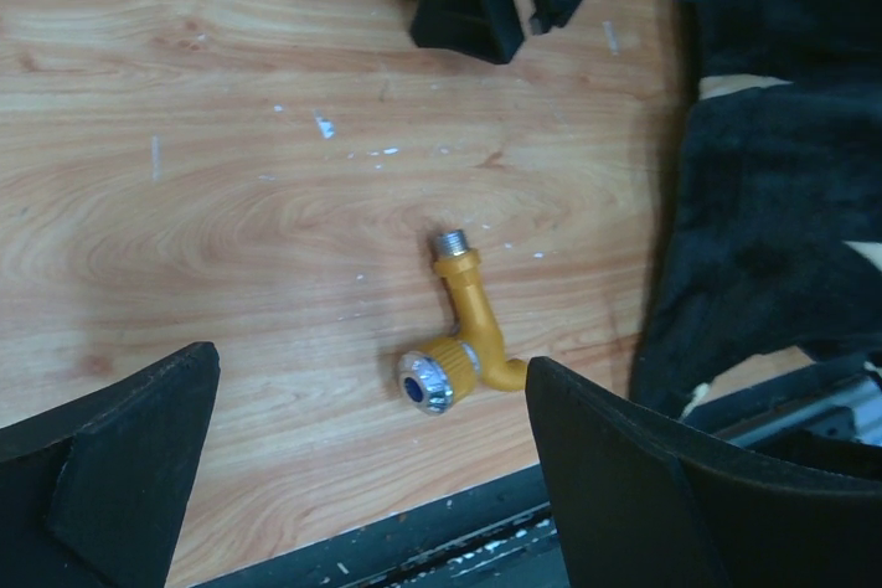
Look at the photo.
[request] Can you tell me whether the brass-orange bent spout @ x=457, y=359 is more than 3.1 inches from the gripper's fingertips in a straight line? Answer in JSON.
[reply] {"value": true}
[request] To bring the silver threaded fitting @ x=453, y=246 into line with the stationary gripper, toward which side of the picture should it be moved? Answer in JSON.
[reply] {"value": "left"}
[request] With the silver threaded fitting @ x=453, y=246 as the reference, is the brass-orange bent spout @ x=457, y=359 down or up on screen? Answer in JSON.
[reply] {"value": "down"}
